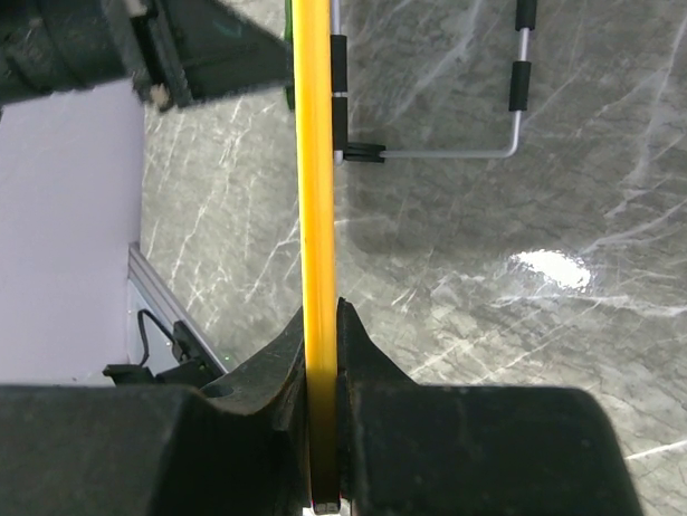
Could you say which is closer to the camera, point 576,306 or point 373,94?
point 576,306

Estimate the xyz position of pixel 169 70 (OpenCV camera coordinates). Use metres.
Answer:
(-0.094, -0.101, 0.234)

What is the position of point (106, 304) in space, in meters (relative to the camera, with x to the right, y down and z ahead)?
(-0.433, 0.085, 0.801)

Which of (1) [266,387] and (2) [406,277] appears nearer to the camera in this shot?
(1) [266,387]

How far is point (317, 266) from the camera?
0.293 ft

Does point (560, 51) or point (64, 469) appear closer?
point (64, 469)

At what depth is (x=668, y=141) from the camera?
0.682 ft

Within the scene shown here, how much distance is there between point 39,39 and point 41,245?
1.783 feet

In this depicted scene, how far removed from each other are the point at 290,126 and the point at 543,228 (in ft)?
0.80

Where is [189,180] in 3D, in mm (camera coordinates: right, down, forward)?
(-199, -100, 567)

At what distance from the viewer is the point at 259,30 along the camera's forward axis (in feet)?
0.83

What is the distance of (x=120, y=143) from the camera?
0.66 m

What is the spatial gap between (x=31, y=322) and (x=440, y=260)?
0.72 meters

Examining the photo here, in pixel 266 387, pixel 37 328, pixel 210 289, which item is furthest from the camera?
pixel 37 328

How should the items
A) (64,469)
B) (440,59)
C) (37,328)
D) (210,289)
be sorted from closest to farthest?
(64,469), (440,59), (210,289), (37,328)

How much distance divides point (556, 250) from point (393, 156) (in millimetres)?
133

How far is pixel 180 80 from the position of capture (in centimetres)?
23.9

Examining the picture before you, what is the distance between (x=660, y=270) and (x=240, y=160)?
38.7 cm

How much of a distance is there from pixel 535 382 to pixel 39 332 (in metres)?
0.79

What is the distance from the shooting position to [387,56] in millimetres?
314

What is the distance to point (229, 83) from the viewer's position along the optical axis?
0.839 feet

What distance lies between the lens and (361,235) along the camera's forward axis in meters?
0.36

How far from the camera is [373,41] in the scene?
320mm
